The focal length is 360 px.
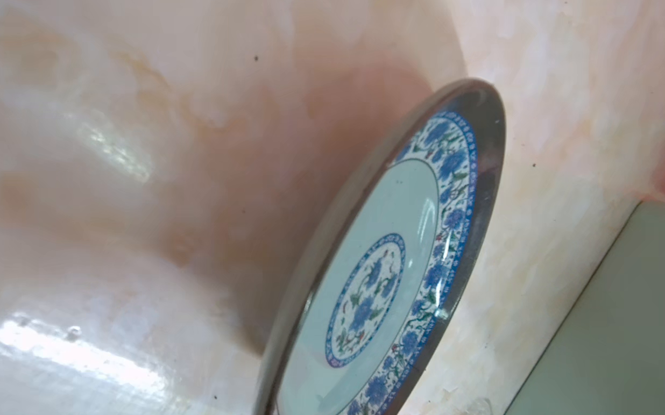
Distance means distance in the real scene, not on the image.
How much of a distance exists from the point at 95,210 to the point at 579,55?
0.868 ft

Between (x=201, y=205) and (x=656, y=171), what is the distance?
500 mm

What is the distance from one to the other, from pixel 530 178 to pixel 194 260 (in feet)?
0.737

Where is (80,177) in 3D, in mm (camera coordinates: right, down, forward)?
(-64, -7, 81)

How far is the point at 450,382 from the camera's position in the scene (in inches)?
11.82

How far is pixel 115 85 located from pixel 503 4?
0.166 m

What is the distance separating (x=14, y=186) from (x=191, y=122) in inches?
1.83

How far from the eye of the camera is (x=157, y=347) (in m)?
0.111

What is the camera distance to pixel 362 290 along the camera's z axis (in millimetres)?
141

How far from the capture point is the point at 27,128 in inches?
2.77

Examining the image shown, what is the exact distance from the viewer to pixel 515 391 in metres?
0.436

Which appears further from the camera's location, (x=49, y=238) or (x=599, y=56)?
(x=599, y=56)

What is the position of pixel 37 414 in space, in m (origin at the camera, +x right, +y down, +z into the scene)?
(-0.088, 0.058, 0.090)

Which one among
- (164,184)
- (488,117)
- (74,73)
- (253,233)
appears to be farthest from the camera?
(488,117)

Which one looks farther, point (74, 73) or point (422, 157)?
point (422, 157)

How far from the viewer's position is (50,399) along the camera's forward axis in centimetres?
9.1

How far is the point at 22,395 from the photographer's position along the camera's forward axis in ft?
0.279

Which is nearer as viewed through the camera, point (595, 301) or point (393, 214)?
point (393, 214)

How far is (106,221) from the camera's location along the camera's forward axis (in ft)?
0.288

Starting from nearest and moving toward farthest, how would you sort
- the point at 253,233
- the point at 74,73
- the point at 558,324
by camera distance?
1. the point at 74,73
2. the point at 253,233
3. the point at 558,324

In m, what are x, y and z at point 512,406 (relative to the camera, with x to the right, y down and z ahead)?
(0.191, 0.206, 0.438)

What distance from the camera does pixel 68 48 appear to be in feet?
0.237

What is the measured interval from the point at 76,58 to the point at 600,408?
49.6 centimetres
